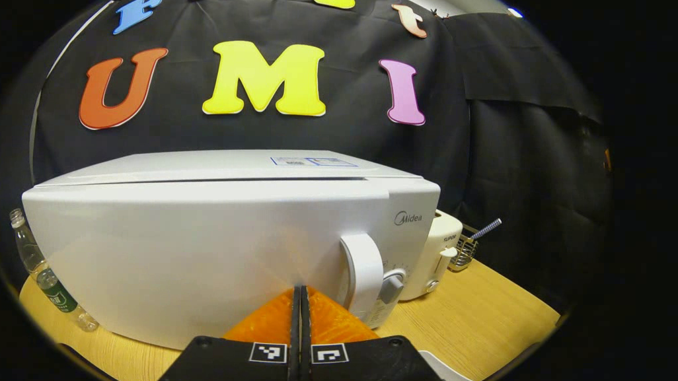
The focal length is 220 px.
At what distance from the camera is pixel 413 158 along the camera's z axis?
0.719 meters

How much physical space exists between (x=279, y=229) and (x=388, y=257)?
0.333 feet

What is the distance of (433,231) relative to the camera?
27.1 centimetres

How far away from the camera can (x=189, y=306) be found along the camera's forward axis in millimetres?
104

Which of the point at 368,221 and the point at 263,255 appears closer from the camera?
the point at 263,255

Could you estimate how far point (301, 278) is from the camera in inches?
5.27

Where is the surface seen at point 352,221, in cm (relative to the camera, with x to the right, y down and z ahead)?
(0.9, 2.3, 13.8)

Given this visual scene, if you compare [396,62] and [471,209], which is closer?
[396,62]

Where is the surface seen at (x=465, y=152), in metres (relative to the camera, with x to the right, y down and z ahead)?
(0.585, -0.196, 0.829)

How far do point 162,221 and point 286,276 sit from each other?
0.089 meters

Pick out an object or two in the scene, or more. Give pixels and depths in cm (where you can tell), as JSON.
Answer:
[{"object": "plastic water bottle", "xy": [43, 273]}, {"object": "white microwave oven", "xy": [202, 247], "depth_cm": 10.0}]

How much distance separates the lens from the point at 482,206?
2.517 ft

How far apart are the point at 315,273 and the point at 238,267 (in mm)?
54

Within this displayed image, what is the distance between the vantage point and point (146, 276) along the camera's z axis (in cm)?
8.5

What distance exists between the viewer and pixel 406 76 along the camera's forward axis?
2.135ft

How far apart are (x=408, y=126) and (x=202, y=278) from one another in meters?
0.744

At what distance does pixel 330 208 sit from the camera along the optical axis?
128 mm
